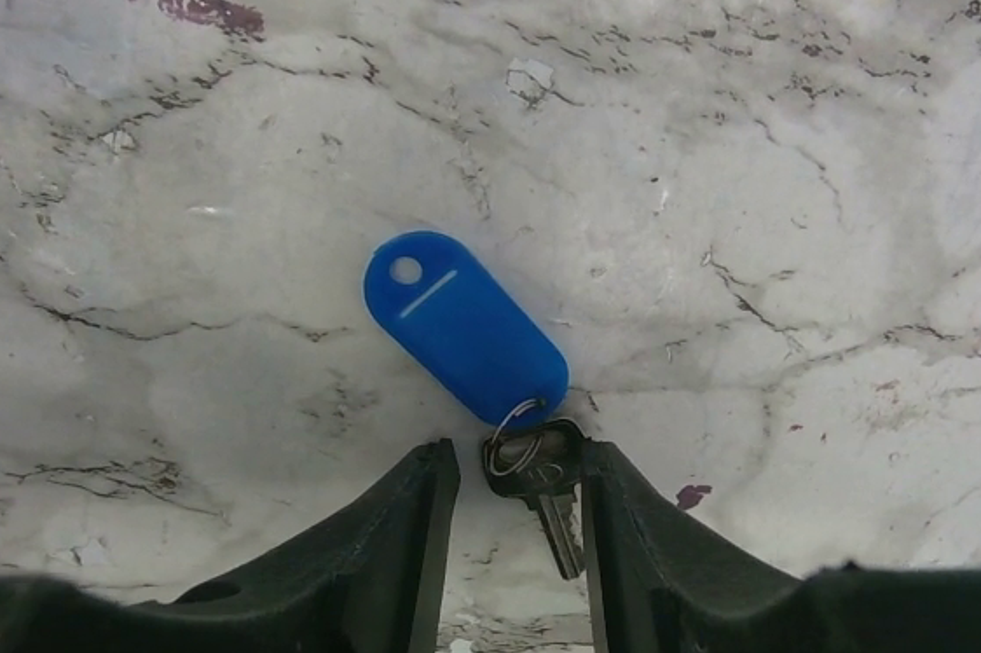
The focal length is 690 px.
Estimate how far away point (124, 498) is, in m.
0.146
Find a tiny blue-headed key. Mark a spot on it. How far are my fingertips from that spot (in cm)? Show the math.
Where the fingertips would meet: at (517, 458), depth ≈ 14.9 cm
Tiny blue-headed key: at (432, 294), depth ≈ 12.8 cm
Forward = object depth - fingertip depth = 12.8 - 14.9 = -2.1 cm
Right of the fingertips ≈ -1.5 cm
Down from the fingertips ≈ -3.3 cm
Total distance = sqrt(forward^2 + right^2 + down^2) = sqrt((-2.1)^2 + (-1.5)^2 + (-3.3)^2) = 4.2 cm
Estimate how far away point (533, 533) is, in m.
0.169
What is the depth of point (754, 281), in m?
0.141
